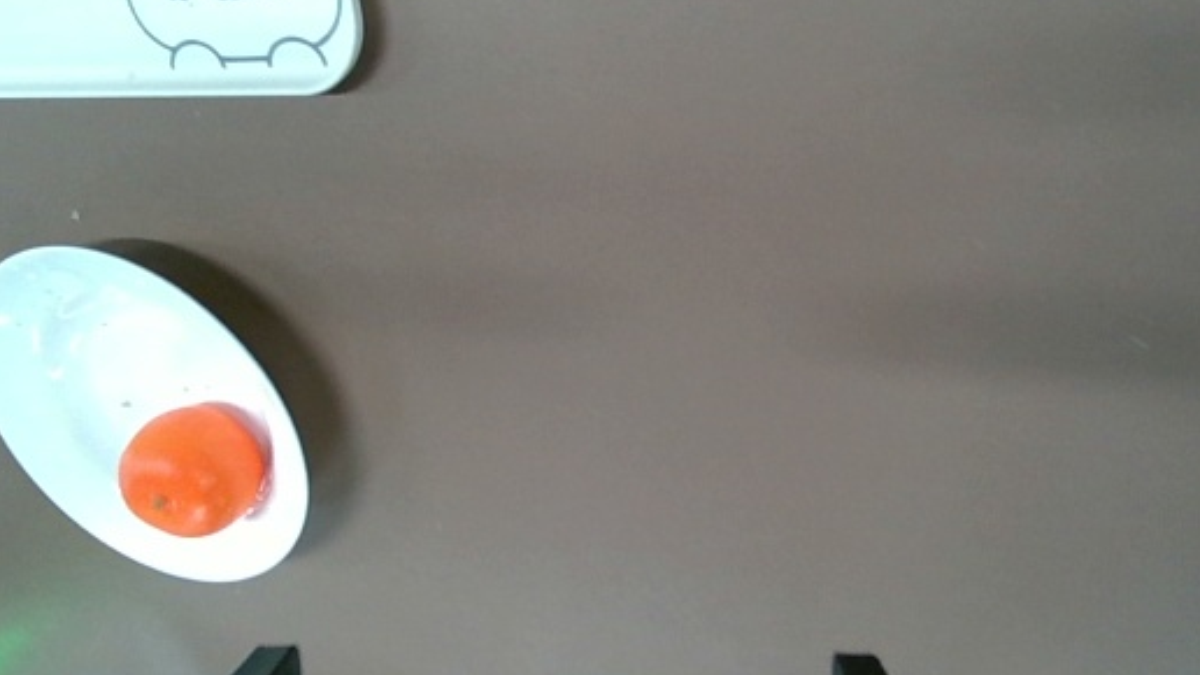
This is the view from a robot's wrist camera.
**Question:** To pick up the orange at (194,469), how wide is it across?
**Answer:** 8.1 cm.

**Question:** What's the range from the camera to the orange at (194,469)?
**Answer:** 49.5 cm.

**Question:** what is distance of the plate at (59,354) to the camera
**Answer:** 54.0 cm.

